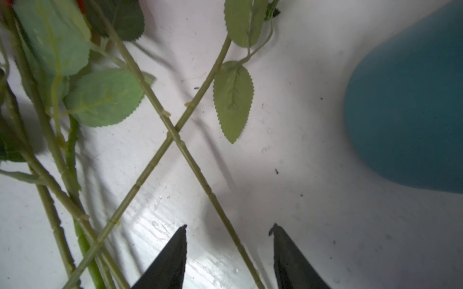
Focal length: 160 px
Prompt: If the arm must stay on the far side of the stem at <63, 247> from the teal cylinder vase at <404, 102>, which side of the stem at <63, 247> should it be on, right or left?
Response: left

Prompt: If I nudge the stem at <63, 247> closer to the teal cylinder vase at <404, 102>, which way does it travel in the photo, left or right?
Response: right

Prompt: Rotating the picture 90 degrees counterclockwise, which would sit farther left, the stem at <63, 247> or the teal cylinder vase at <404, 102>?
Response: the teal cylinder vase

